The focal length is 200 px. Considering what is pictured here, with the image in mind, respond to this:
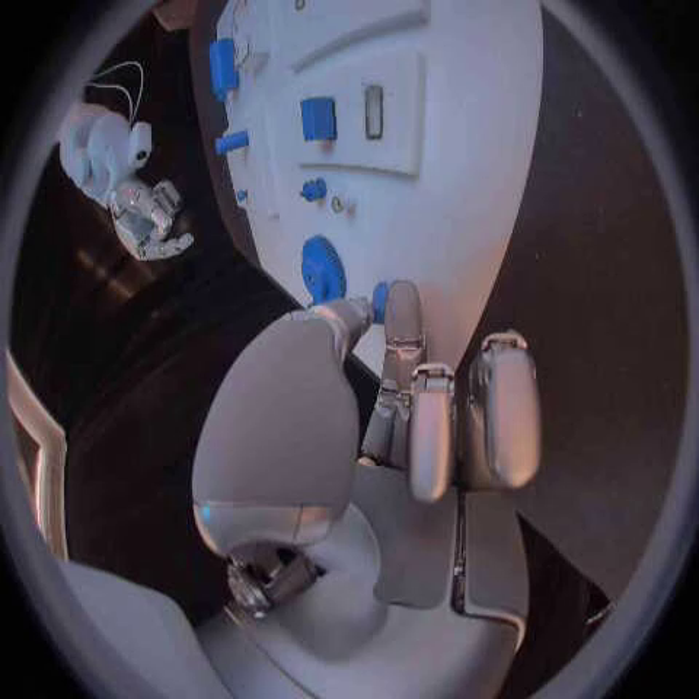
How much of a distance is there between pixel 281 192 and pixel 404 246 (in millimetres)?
144

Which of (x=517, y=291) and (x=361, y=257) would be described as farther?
(x=361, y=257)

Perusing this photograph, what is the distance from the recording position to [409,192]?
0.100 metres

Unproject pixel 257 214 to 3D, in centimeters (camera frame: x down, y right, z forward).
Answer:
(-15.5, -13.5, 24.0)

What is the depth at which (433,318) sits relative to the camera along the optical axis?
13.7cm

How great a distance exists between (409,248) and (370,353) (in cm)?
10.8

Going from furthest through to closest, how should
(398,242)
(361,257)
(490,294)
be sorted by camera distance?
(361,257), (398,242), (490,294)

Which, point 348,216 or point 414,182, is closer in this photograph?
point 414,182

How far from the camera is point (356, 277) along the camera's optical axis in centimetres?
17.0

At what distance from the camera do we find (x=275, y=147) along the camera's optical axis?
147mm

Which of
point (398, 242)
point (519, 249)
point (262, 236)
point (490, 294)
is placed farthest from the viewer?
point (262, 236)

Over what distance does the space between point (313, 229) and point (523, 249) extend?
0.168 m

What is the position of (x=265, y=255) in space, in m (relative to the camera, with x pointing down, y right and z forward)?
(-0.120, -0.136, 0.284)

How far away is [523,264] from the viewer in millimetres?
77

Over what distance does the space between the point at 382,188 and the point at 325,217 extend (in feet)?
0.210

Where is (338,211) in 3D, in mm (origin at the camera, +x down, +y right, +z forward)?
(-76, -9, 125)

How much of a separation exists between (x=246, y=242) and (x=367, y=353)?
0.959 feet

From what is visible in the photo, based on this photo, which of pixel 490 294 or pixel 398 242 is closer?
pixel 490 294

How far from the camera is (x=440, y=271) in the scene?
0.114 m

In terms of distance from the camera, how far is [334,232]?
0.159 metres

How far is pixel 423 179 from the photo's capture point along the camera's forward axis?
9.0 centimetres

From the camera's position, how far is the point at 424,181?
0.090 meters

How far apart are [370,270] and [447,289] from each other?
2.49 inches
